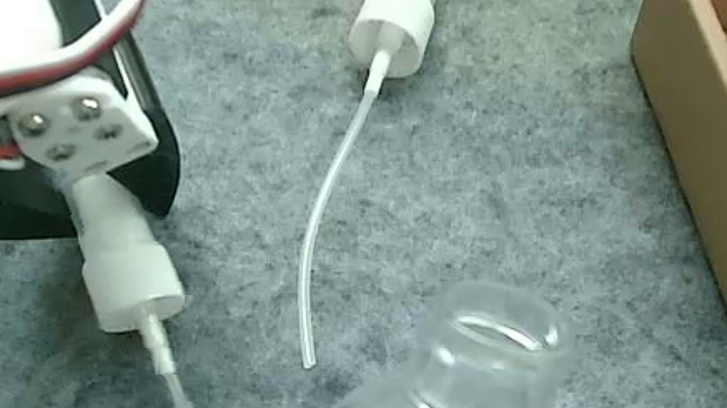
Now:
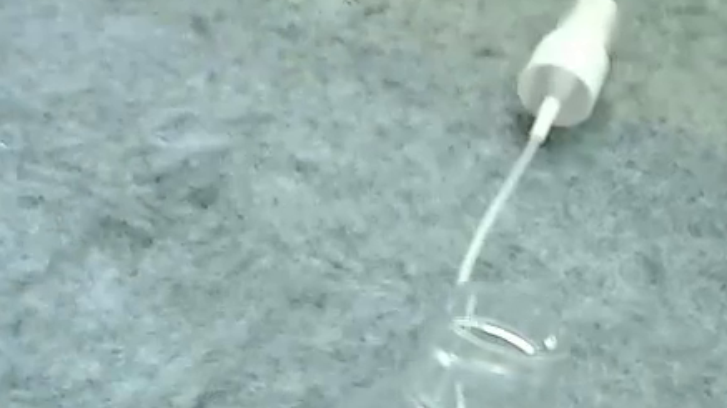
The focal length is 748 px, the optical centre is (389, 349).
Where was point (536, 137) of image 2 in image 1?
[370, 92]
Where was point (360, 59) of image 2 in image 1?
[198, 35]
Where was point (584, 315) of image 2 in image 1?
[435, 257]
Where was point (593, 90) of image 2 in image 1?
[419, 40]
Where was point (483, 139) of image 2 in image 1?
[325, 99]
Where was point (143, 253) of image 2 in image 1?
[6, 261]
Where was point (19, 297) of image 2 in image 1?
out of view
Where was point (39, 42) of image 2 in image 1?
out of view
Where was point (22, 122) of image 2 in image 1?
out of view
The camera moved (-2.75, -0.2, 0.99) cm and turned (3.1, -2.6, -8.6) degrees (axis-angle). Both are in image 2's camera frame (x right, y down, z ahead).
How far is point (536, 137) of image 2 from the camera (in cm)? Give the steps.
Same point in image 1: (370, 92)
Lens distortion: small
With the camera's turn undone = (370, 92) rotated by (-3.1, 2.6, 8.6) degrees = (439, 139)
Parallax in x = 439 - 536 = -97 px
Pixels from centre = 439 - 389 = 50 px
Depth = (focal length * move right - pixels from centre * move ahead) / parallax = (748 * (-2.75) - 50 * 0.99) / (-97) = (-2057 - 49.5) / (-97) = -2106.5 / (-97) = 21.7 cm
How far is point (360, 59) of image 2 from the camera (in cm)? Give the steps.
Same point in image 1: (198, 35)
Lens distortion: small
With the camera's turn undone = (198, 35) rotated by (-3.1, 2.6, 8.6) degrees = (282, 62)
Parallax in x = 282 - 360 = -78 px
Pixels from centre = 282 - 389 = -107 px
Depth = (focal length * move right - pixels from centre * move ahead) / parallax = (748 * (-2.75) - (-107) * 0.99) / (-78) = (-2057 - (-105.93)) / (-78) = -1951.07 / (-78) = 25.0 cm
